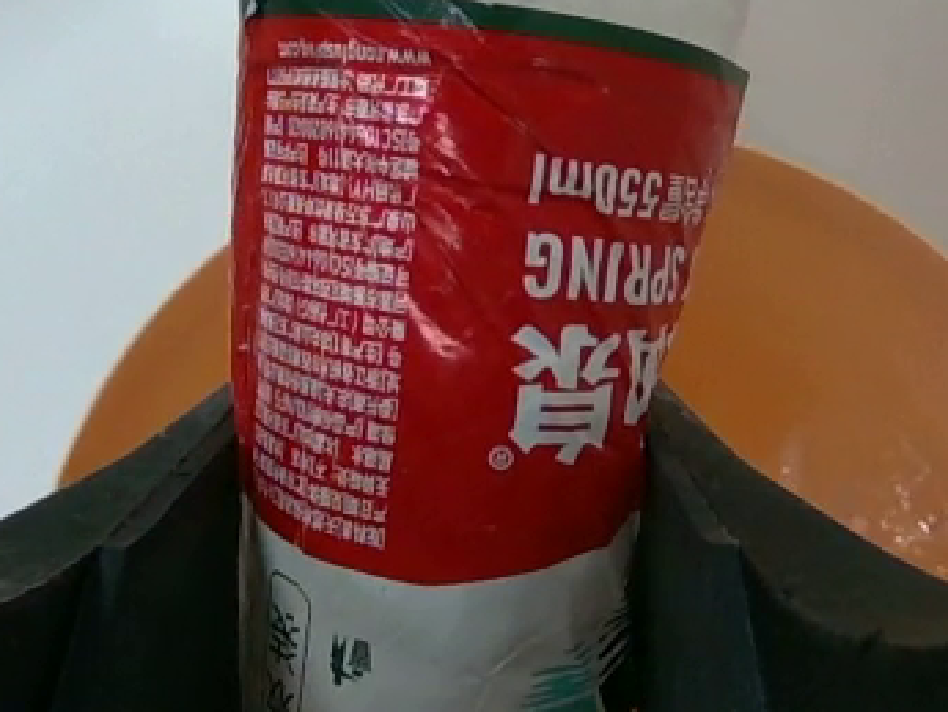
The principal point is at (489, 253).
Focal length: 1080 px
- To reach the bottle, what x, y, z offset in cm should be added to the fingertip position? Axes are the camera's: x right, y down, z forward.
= (0.4, -1.6, -5.2)
